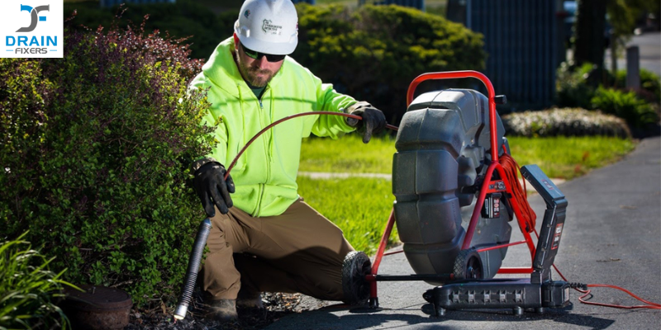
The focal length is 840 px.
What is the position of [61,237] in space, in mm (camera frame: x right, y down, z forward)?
(-1192, 320, 3709)

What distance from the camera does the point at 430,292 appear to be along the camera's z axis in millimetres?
4301

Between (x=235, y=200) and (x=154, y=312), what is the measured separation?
2.64 ft

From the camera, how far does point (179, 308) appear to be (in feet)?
12.8

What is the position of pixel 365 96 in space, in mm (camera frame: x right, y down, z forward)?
(551, -1082, 13125)

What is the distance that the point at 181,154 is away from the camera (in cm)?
414

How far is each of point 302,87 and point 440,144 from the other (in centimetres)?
100

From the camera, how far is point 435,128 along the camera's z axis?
4.41 meters

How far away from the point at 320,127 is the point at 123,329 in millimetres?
1908

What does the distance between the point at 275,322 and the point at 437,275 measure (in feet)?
2.95

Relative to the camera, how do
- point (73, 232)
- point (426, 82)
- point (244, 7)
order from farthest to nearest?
point (426, 82), point (244, 7), point (73, 232)

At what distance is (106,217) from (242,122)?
110 centimetres

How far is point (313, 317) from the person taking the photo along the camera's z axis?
451cm

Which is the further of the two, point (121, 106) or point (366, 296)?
point (366, 296)

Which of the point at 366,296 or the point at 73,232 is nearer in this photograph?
the point at 73,232

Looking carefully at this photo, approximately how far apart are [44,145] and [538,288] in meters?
2.44

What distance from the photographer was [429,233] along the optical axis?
4.43 metres

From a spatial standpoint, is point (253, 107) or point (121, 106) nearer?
point (121, 106)

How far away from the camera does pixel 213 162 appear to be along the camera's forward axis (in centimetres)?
408

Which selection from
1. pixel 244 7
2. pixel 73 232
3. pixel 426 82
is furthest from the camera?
pixel 426 82

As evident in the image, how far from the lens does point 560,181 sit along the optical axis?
9492 millimetres

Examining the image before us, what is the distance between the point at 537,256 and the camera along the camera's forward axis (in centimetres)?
429

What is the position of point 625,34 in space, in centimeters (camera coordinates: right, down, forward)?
(761, -337, 2155)
